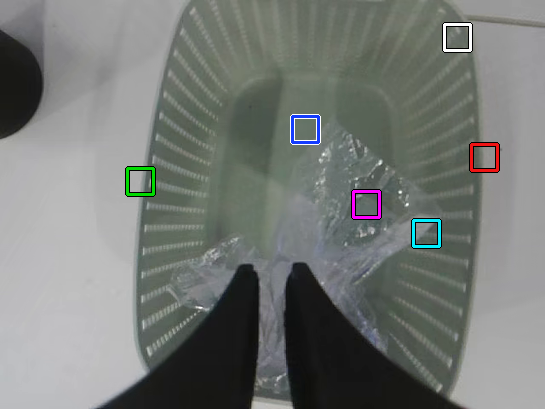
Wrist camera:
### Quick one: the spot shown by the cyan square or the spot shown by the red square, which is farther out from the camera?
spot shown by the red square

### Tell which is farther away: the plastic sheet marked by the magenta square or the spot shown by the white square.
plastic sheet marked by the magenta square

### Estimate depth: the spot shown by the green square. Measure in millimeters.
296

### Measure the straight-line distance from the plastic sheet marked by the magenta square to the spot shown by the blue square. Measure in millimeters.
66

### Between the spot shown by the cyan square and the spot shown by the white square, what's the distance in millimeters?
107

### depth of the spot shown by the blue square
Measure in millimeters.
289

